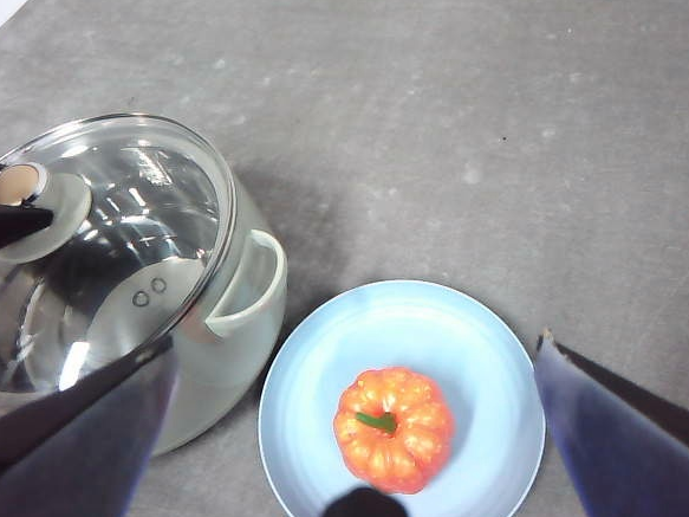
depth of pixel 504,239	17.9 inches
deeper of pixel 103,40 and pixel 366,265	pixel 103,40
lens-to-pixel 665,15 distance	21.9 inches
